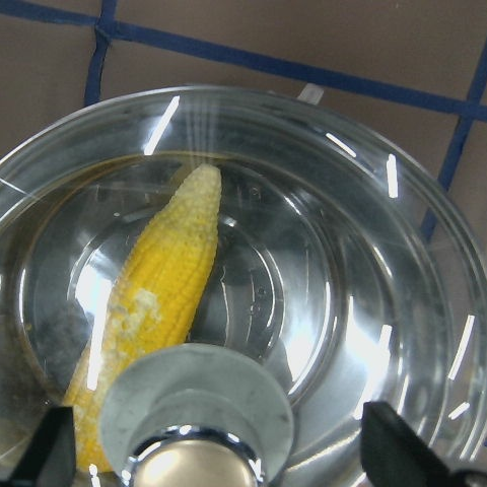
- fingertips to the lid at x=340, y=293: 12.9 cm
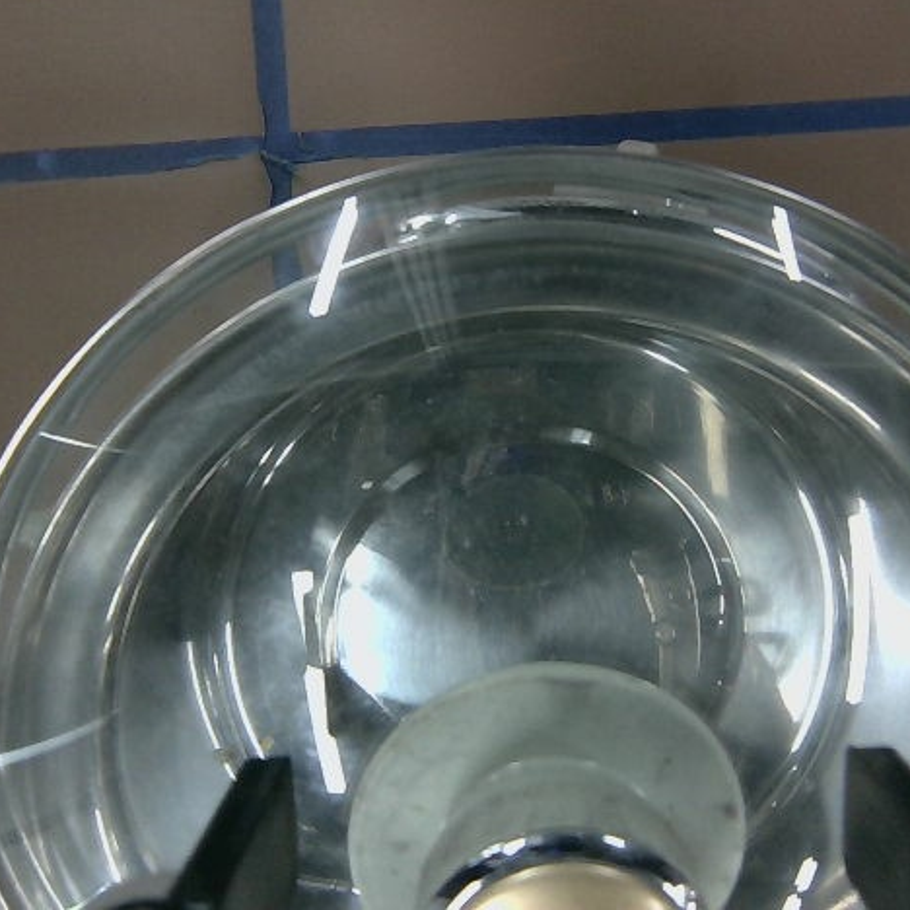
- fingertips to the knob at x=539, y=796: 1.9 cm
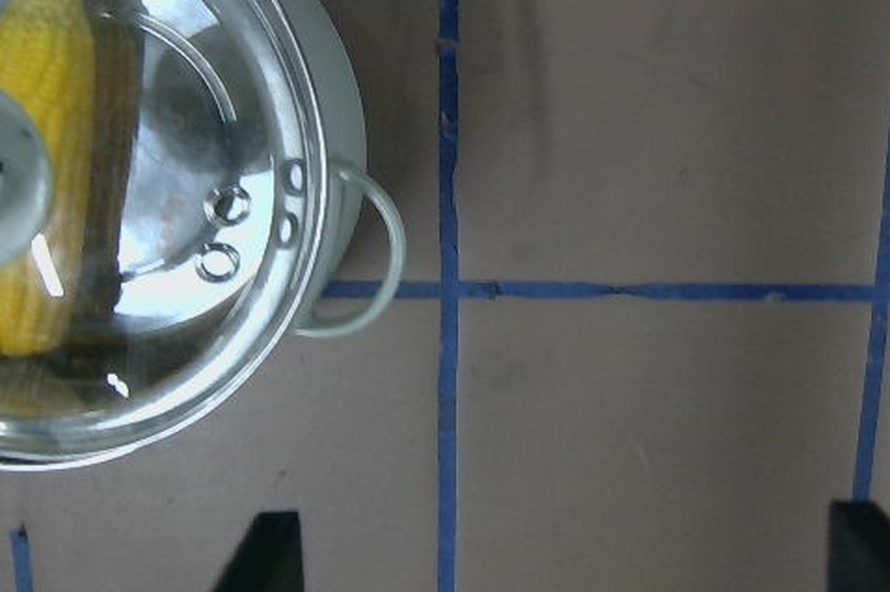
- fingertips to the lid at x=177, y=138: 29.6 cm
